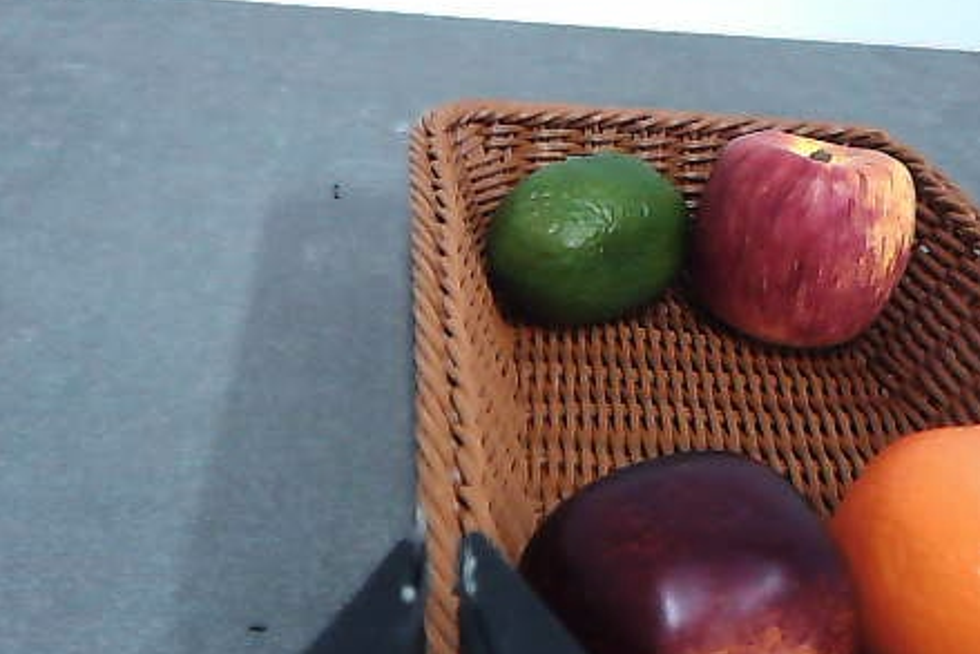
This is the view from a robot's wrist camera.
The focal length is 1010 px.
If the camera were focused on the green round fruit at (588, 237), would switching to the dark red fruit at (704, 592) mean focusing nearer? yes
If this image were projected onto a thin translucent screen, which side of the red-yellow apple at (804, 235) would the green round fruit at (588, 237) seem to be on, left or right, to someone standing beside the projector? left
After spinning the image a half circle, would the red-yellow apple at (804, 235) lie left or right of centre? left
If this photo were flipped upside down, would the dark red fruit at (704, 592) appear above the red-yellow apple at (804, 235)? yes
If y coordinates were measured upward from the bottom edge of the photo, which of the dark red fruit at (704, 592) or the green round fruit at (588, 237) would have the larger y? the green round fruit
